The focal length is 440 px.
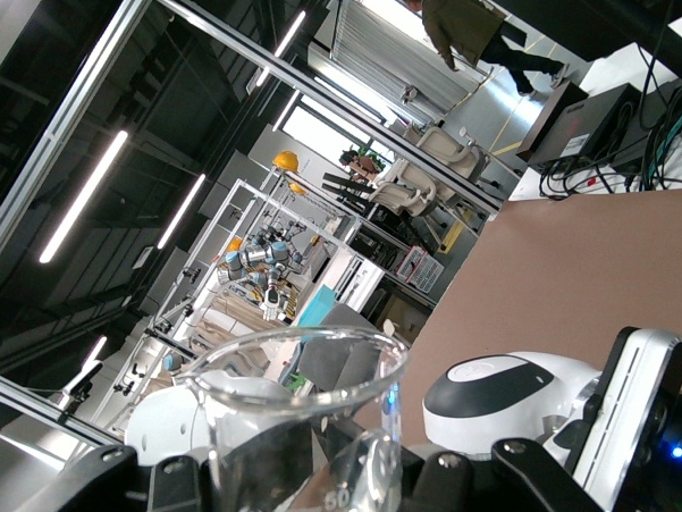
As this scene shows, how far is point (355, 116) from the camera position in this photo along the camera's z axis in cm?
120.7

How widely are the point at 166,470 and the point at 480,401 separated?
0.833 feet

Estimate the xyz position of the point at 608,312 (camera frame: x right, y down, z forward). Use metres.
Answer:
(0.412, 0.087, 0.661)

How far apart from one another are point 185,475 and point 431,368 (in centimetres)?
106.2

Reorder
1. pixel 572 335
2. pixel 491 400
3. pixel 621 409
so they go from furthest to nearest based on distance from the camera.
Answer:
pixel 572 335
pixel 491 400
pixel 621 409

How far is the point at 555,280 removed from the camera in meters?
0.833

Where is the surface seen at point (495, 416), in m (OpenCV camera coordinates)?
(0.106, 0.110, 0.299)

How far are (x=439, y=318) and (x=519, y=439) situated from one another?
1.163m

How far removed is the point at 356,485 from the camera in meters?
0.096

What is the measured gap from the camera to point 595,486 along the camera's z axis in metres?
0.213

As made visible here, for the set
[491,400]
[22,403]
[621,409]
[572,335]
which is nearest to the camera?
[621,409]

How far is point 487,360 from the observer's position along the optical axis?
35.1cm

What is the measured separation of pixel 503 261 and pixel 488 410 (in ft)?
2.733

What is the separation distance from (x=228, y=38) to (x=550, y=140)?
0.874m

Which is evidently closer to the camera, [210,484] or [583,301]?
[210,484]

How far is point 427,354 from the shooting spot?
1.185 metres

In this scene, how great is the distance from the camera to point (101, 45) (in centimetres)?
110.6

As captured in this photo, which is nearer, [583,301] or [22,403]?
[583,301]

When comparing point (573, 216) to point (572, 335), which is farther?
point (573, 216)

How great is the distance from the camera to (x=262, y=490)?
3.67 inches

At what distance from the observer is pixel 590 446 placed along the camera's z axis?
0.224 m

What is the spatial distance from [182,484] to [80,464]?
22 millimetres

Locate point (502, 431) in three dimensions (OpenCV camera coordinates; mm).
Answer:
(109, 119, 292)
